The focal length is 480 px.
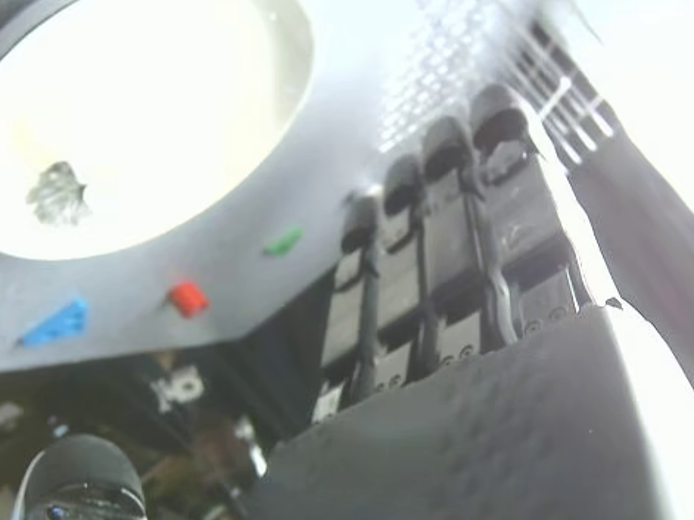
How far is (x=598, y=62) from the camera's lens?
501 mm

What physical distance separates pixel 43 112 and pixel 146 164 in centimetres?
8.4

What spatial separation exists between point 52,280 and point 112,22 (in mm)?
204

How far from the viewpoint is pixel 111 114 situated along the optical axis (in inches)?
10.35

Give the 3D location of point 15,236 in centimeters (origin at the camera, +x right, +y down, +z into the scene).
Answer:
(-16.1, -1.1, 25.0)

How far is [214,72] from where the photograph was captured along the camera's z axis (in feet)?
0.951

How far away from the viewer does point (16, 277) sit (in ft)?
1.064

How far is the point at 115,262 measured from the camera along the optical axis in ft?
1.294

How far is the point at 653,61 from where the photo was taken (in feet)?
1.519

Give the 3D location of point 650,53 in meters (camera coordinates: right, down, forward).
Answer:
(0.292, -0.199, 0.462)

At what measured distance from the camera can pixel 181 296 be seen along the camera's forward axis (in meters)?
0.521

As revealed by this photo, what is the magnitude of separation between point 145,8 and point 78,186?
0.373 ft

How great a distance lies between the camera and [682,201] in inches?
20.17

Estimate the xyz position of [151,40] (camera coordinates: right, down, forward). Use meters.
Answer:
(-0.090, -0.101, 0.242)

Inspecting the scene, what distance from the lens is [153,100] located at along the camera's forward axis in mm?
276

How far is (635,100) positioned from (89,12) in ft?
1.622
